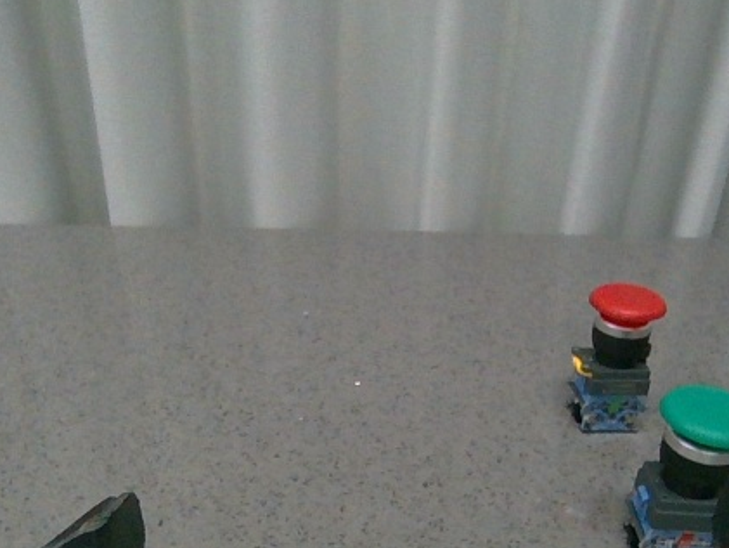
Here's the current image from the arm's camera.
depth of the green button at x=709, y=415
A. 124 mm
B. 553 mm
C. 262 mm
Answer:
C
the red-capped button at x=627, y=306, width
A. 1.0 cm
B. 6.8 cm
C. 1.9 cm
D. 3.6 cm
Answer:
D
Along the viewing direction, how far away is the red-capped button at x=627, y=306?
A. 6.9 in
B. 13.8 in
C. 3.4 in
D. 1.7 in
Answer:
B
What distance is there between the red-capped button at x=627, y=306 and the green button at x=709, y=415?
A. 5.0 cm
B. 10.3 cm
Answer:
B
